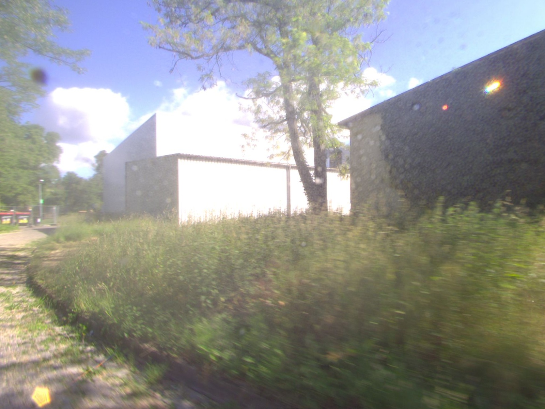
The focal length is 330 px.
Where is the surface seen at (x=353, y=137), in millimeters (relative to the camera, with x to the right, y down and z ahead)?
(3096, -2440, 12658)

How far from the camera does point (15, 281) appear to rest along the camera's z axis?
317 inches

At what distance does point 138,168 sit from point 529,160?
26.1 metres

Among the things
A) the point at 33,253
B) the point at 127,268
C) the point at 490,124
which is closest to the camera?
the point at 127,268

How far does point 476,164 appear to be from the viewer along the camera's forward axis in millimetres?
8607

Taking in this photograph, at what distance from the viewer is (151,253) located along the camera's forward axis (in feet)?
17.6

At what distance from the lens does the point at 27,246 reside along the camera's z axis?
15339 millimetres

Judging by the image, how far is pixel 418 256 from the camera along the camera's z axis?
2996mm

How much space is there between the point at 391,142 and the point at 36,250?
13703 mm

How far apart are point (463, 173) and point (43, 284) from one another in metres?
10.3

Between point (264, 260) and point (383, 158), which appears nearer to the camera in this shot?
point (264, 260)

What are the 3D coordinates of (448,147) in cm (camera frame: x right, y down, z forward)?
(496, -155, 919)

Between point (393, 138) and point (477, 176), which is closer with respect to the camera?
point (477, 176)

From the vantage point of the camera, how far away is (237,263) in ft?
16.5

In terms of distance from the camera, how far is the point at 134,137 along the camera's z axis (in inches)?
2323

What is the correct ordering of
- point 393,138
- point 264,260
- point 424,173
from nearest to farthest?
point 264,260, point 424,173, point 393,138

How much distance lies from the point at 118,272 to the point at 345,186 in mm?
22541

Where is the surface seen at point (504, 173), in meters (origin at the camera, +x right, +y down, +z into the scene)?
(5.85, -0.74, 8.09)

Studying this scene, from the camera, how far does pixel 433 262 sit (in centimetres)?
367

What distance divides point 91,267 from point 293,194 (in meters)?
17.7

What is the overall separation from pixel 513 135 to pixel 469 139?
106cm

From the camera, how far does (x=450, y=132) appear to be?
9.40 meters

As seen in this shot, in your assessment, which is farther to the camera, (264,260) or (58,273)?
(58,273)
